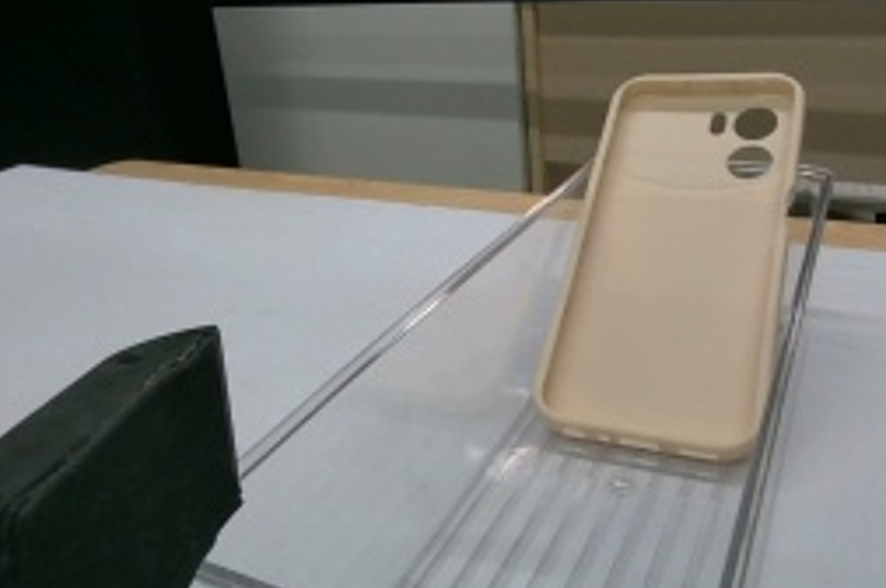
Q1. How far is the tray at [471, 568] from the beige phone case at [656, 365] in inches? Format: JSON
A1. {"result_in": 3.9}

Q2. Tell me the width of the beige phone case at [656, 365] in the real world. In inches, please. Format: JSON
A2. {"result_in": 3.1}

Q3. Is the beige phone case at [656, 365] or the tray at [471, 568] the nearer one? Format: JSON
A3. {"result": "tray"}

